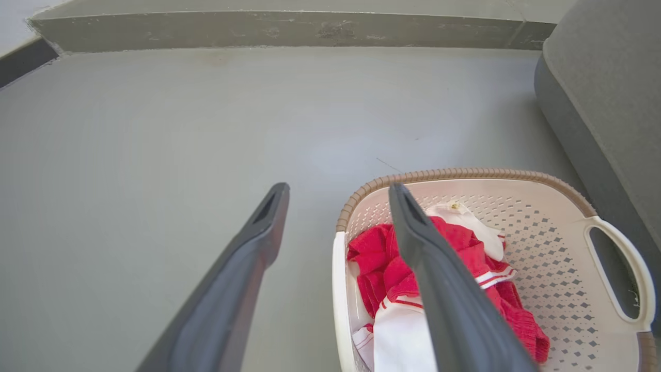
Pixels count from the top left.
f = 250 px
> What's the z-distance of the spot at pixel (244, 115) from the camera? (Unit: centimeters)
44.9
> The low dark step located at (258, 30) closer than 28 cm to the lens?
No.
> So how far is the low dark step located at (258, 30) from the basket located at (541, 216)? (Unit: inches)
22.4
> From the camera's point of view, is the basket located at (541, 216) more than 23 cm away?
Yes.
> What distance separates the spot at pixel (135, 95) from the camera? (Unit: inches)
17.8
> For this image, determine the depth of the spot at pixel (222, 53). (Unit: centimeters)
51.5
